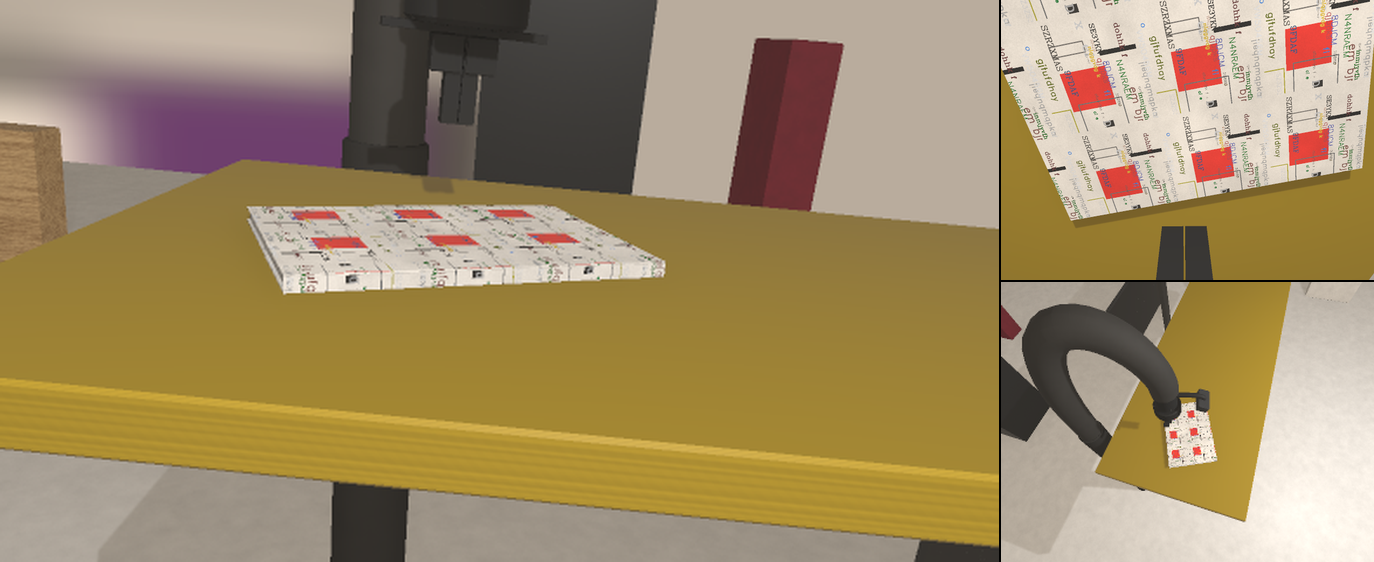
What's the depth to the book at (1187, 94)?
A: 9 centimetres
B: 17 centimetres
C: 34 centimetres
B
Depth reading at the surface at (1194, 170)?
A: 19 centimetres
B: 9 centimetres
A
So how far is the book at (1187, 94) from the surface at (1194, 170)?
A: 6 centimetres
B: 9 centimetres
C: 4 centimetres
A
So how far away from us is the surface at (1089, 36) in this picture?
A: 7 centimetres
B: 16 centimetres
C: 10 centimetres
B
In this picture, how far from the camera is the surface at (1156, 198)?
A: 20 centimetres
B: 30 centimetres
A
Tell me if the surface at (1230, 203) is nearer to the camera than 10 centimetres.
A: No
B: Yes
A
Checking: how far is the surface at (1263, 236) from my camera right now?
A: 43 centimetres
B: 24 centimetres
B
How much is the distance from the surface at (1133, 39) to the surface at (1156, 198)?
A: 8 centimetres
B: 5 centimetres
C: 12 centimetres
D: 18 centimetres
C
